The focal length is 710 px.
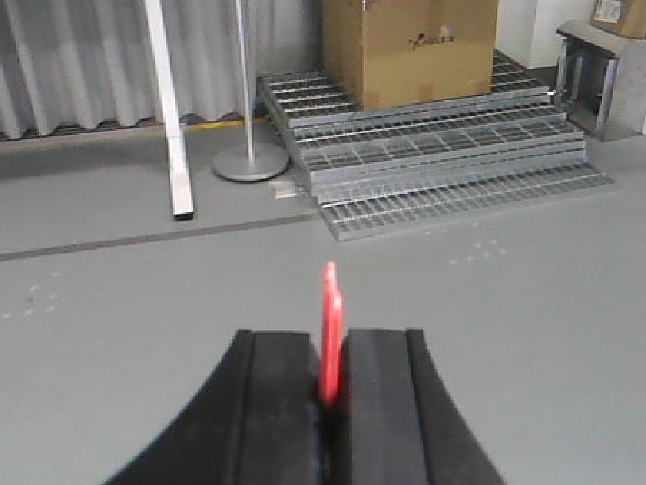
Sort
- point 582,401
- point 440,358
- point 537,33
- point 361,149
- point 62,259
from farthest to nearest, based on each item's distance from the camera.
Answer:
point 537,33, point 361,149, point 62,259, point 440,358, point 582,401

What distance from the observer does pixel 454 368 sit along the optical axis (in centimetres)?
155.7

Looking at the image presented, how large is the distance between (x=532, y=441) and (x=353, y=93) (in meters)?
1.36

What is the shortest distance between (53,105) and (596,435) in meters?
2.12

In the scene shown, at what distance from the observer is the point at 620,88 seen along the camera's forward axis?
2468 millimetres

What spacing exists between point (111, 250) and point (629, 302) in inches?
53.89

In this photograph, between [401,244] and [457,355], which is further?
[401,244]

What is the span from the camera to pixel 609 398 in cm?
147.7

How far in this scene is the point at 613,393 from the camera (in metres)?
1.49

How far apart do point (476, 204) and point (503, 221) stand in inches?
4.31

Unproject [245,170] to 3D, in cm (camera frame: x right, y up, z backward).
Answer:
(-26.0, 24.4, -236.4)

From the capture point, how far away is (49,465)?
136.0 cm

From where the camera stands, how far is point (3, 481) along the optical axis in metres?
1.33

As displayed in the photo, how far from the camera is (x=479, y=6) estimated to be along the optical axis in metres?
2.23

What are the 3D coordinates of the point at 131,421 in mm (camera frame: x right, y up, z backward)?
(-382, -354, -1445)

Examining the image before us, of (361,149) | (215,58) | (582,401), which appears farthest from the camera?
(215,58)

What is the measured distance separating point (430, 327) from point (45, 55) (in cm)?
170.3

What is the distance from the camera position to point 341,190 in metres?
2.15

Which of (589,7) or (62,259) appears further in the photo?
(589,7)

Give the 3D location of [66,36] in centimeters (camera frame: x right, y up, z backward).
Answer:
(-89.2, 71.6, -244.5)

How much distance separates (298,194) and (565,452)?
117.3 cm

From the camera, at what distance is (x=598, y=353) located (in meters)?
1.59

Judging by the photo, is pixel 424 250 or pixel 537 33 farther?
pixel 537 33
